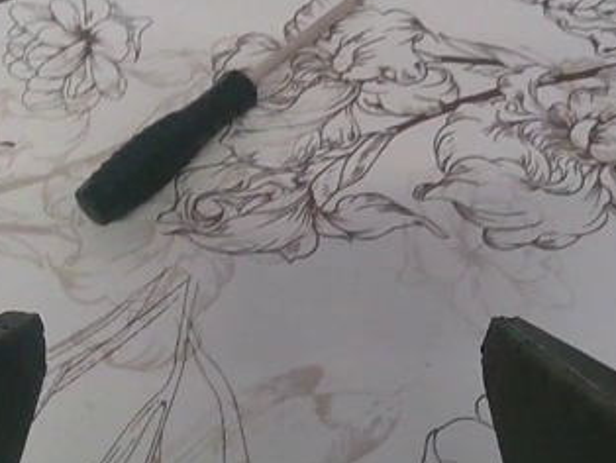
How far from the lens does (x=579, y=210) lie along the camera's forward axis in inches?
10.53

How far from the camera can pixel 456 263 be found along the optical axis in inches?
9.96

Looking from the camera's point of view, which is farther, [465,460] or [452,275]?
[452,275]

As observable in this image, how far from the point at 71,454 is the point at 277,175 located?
0.369ft

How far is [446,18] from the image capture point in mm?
311

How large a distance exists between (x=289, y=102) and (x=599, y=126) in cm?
11.4

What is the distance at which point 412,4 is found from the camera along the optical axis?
31.3 centimetres

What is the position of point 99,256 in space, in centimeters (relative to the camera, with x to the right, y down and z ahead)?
(-6.7, 0.8, 24.5)

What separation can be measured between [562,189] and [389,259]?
0.069 metres

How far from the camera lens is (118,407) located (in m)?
0.220

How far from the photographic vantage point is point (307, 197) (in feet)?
0.860

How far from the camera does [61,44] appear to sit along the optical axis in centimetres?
29.0

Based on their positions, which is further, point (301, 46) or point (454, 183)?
point (301, 46)

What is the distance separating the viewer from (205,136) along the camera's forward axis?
262mm

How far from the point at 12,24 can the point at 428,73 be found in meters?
0.161

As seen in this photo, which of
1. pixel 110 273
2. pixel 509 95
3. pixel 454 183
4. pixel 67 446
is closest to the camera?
pixel 67 446

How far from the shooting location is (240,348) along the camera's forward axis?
232 mm

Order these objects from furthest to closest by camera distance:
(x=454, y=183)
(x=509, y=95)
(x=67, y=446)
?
(x=509, y=95) → (x=454, y=183) → (x=67, y=446)

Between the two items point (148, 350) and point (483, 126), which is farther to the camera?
point (483, 126)

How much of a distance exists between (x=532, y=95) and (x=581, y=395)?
20.7 centimetres

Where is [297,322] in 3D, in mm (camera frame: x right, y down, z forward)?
(-4, 28, 238)

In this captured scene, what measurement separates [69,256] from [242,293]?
57mm

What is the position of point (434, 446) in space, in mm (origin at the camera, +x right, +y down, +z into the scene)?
(36, 61, 221)
